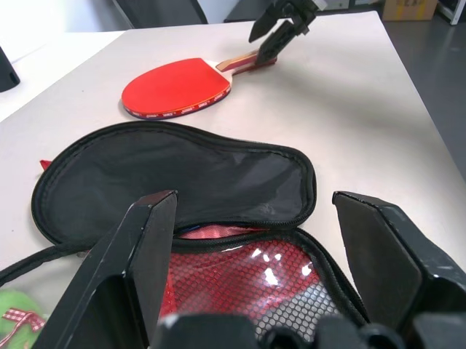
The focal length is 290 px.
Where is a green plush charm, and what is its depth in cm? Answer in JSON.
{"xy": [22, 320], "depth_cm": 17.5}
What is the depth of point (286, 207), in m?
0.224
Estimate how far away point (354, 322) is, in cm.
15.5
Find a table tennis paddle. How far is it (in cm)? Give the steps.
Location: (182, 87)
Edges: (123, 104), (275, 61)
Apparent size = sqrt((275 - 123)**2 + (104 - 61)**2) = 158 px
Actual size ~ 24.0 cm
Depth = focal length * actual size / apparent size = 290 * 24.0 / 158 = 44.1 cm
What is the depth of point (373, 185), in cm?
24.2
